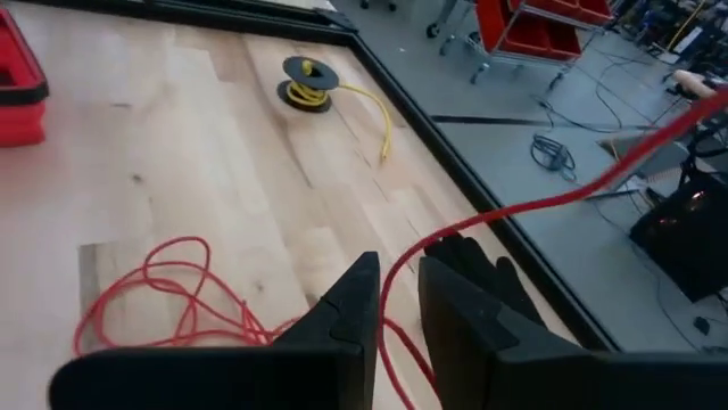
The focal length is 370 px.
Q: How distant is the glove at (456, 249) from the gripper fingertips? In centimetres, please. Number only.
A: 23.7
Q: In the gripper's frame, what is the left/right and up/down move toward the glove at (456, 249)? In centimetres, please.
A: right: 7.1; down: 9.8
